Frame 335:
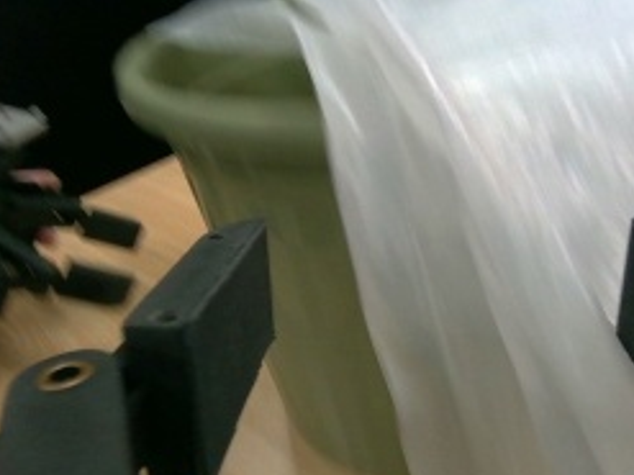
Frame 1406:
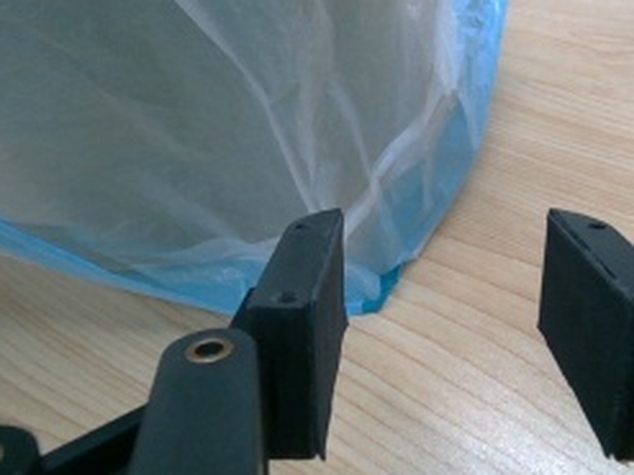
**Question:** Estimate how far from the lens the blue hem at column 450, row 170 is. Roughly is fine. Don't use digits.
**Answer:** twenty centimetres

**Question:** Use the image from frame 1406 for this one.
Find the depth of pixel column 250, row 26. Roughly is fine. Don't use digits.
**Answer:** fourteen centimetres

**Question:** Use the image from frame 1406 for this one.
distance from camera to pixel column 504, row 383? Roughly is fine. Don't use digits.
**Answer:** fifteen centimetres

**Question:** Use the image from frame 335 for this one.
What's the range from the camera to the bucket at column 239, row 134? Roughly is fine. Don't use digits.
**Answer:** sixteen centimetres

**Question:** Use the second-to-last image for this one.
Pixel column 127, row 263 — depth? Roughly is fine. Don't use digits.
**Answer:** forty-eight centimetres

